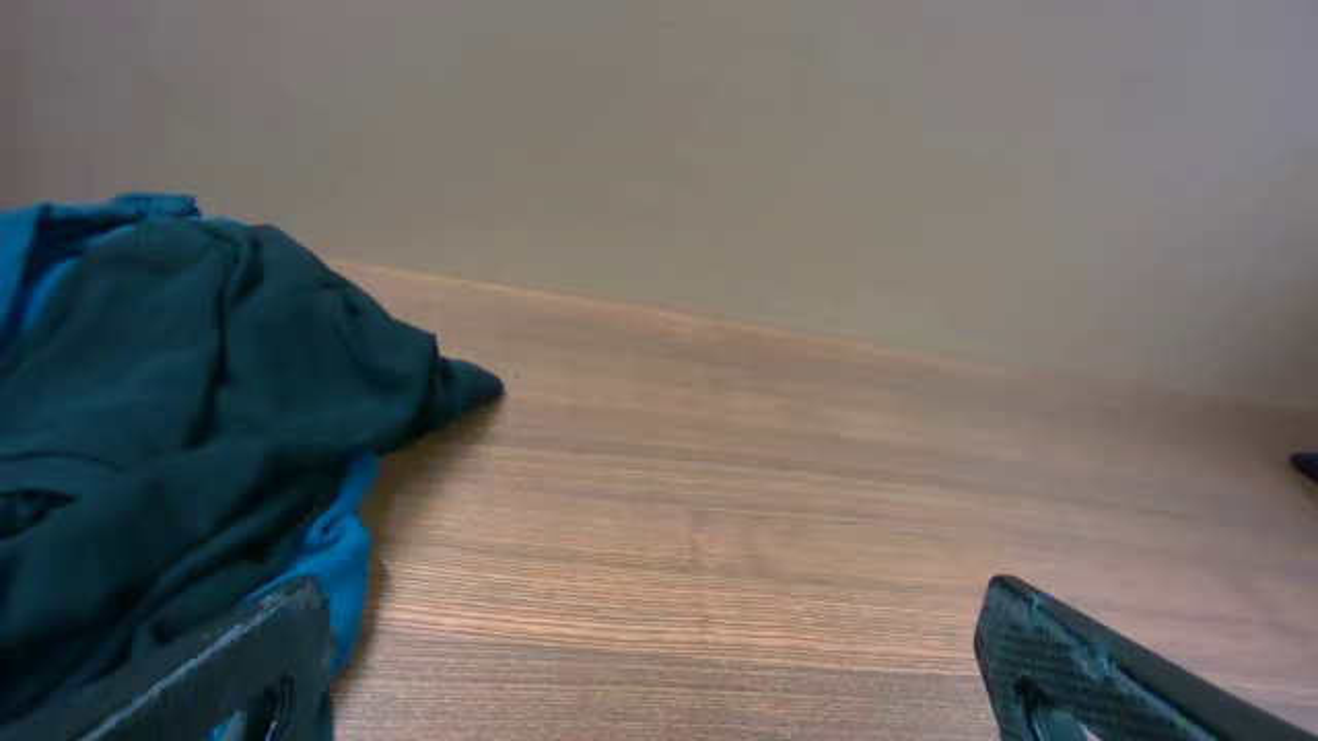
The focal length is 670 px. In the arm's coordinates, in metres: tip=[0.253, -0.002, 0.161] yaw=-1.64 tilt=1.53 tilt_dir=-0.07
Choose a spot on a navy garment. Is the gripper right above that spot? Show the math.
Navy garment: at (209, 369)
Spot straight below the gripper: below the picture
Gap right in the picture ≈ -0.180 m
Gap up in the picture ≈ 0.186 m
Picture right, in the arm's axes = (cos(yaw), sin(yaw)) = (cos(-1.64), sin(-1.64)) = (-0.069, -0.998)
Picture up, in the arm's axes = (-sin(yaw), cos(yaw)) = (0.998, -0.069)
Move = gap right × picture right + gap up × picture up = -0.180 × (-0.069, -0.998) + 0.186 × (0.998, -0.069) = (0.198, 0.167) m
New position = tip + move = (0.253, -0.002) + (0.198, 0.167) = (0.451, 0.165) m
Length of the move = √(0.198² + 0.167²) = 0.259 m
Lined up (within 0.02 m)? 0.259 ≥ 0.02, so no
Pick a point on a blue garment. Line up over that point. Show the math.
Blue garment: at (52, 233)
Spot straight below the gripper: below the picture
Gap right in the picture ≈ -0.290 m
Gap up in the picture ≈ 0.250 m
Picture right, in the arm's axes = (cos(yaw), sin(yaw)) = (cos(-1.64), sin(-1.64)) = (-0.069, -0.998)
Picture up, in the arm's axes = (-sin(yaw), cos(yaw)) = (0.998, -0.069)
Move = gap right × picture right + gap up × picture up = -0.290 × (-0.069, -0.998) + 0.250 × (0.998, -0.069) = (0.270, 0.272) m
New position = tip + move = (0.253, -0.002) + (0.270, 0.272) = (0.523, 0.270) m
Length of the move = √(0.270² + 0.272²) = 0.383 m
Lined up before the move (within 0.02 m)? 0.383 ≥ 0.02, so no
